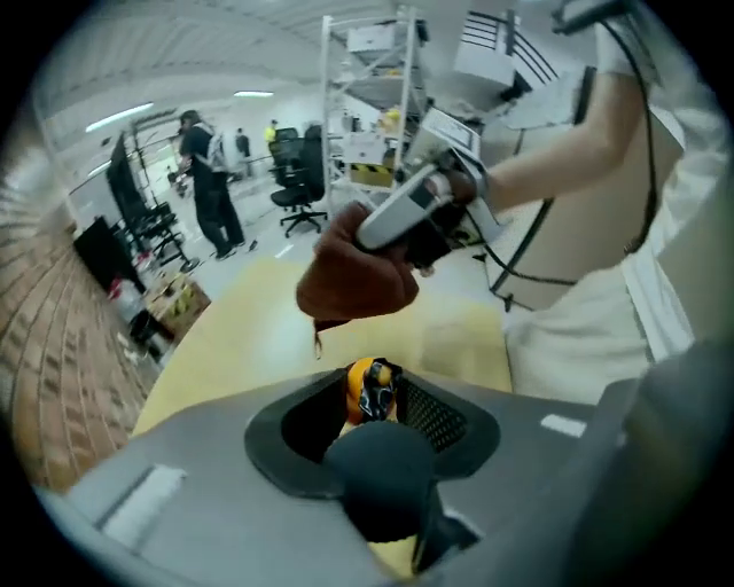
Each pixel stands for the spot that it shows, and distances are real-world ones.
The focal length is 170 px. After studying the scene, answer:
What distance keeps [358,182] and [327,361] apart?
60.93 inches

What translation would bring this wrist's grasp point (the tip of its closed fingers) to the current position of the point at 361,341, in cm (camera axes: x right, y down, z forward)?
(-2.1, 3.4, 16.7)

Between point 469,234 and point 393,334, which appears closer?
point 469,234

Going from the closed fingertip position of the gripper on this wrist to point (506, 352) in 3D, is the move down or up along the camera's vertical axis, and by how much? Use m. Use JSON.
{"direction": "down", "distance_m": 0.065}

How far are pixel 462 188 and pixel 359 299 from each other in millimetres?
142

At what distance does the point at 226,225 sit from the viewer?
5.114 ft

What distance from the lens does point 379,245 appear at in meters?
0.135

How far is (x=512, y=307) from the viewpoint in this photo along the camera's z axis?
125.6cm

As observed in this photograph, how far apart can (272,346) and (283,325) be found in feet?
0.145

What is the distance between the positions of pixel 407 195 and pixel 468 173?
2.53 inches

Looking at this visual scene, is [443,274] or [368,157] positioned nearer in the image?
[368,157]

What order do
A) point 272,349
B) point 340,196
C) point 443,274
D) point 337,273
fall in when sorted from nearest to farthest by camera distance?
point 337,273 < point 272,349 < point 443,274 < point 340,196

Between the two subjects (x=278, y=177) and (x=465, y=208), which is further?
(x=278, y=177)

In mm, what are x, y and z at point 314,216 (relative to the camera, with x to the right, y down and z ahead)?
(-689, -900, 2025)

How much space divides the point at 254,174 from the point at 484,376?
537.5 cm

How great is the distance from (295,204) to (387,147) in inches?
42.77

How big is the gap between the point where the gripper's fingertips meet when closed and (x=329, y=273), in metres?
0.074

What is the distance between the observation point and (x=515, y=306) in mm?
1262

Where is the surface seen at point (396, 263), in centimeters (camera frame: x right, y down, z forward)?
(2.2, -2.1, 14.1)

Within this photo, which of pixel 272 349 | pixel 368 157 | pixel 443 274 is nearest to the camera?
pixel 272 349

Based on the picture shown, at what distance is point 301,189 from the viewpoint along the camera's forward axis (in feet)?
5.561

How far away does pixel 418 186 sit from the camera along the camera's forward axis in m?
0.131

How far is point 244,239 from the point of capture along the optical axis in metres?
1.813

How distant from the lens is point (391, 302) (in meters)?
0.137

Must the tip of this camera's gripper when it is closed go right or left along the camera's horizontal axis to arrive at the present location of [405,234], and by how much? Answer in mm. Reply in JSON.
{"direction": "right", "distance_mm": 23}

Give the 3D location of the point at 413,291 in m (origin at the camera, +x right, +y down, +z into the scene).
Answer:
(0.039, 0.003, 0.151)

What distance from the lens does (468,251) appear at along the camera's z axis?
1.752m
